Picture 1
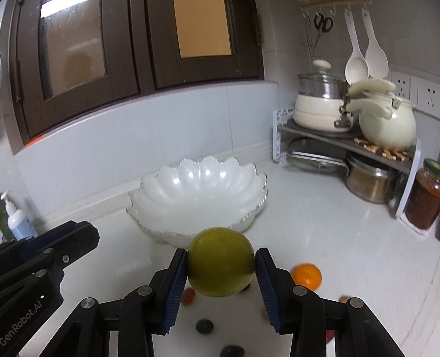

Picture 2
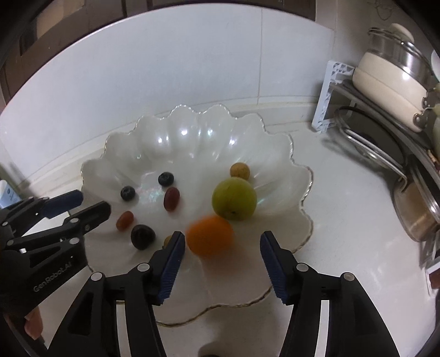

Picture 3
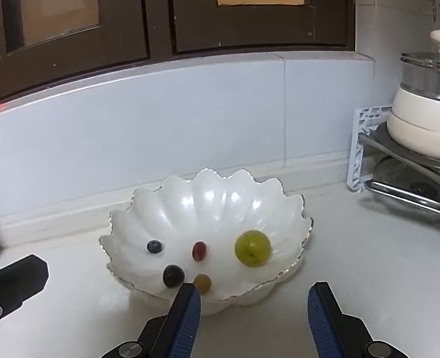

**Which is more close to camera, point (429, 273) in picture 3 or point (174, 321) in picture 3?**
point (174, 321) in picture 3

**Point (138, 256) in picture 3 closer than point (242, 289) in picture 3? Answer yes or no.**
no

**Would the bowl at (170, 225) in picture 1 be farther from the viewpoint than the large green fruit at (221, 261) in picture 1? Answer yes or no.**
yes

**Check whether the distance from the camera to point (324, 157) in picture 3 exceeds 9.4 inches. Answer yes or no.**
yes

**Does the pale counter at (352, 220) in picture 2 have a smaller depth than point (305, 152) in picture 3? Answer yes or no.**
yes

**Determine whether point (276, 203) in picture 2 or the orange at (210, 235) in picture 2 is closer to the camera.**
the orange at (210, 235) in picture 2

